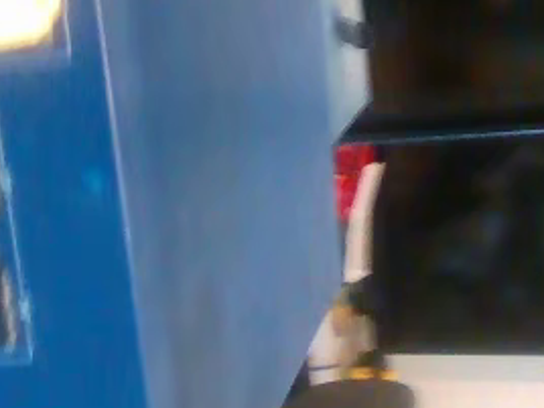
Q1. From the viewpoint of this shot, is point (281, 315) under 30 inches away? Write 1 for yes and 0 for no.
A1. 1

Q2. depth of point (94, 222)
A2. 8.5 inches

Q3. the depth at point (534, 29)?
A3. 102.9 inches

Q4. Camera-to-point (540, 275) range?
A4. 111.3 inches

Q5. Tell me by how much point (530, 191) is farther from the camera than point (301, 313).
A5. 95.2 inches

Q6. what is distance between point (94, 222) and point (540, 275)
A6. 106.0 inches

